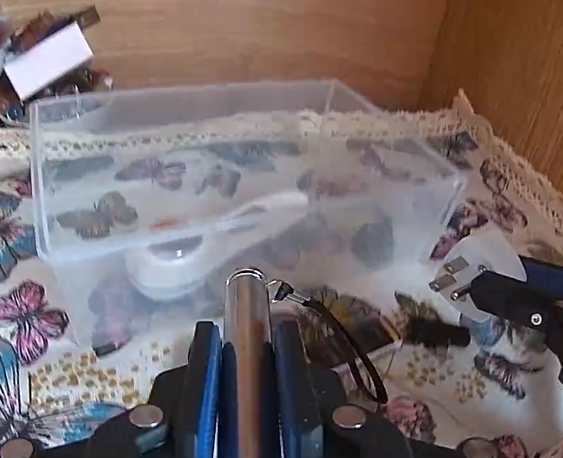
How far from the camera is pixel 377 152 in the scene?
33.5 centimetres

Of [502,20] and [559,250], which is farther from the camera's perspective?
[502,20]

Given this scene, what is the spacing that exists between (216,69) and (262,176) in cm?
15.4

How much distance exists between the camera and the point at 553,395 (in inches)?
8.71

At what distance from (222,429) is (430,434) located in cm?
15.7

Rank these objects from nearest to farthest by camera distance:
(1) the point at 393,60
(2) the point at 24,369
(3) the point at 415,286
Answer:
1. (2) the point at 24,369
2. (3) the point at 415,286
3. (1) the point at 393,60

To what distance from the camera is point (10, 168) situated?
0.917 ft

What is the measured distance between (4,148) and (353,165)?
0.291m

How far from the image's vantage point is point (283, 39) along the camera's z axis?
0.438 m

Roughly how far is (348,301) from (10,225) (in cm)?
23.0

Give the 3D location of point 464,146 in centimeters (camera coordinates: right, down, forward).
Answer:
(21.9, -9.7, 47.1)

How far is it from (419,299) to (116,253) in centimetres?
20.1

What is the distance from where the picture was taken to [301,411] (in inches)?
2.97

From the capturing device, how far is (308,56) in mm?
462

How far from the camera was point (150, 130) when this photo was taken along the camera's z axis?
344 mm

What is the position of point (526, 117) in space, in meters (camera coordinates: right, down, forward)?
(0.272, -0.122, 0.404)

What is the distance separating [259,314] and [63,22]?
0.312 meters

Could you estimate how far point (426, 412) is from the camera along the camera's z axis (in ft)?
0.683

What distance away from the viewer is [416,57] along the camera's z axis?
1.688 feet

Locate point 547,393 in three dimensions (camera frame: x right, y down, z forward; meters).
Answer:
(0.174, 0.105, 0.223)

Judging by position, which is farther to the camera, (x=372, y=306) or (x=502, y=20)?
(x=502, y=20)

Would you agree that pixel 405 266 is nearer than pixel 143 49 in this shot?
Yes

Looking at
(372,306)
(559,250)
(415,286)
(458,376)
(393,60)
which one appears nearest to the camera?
(458,376)
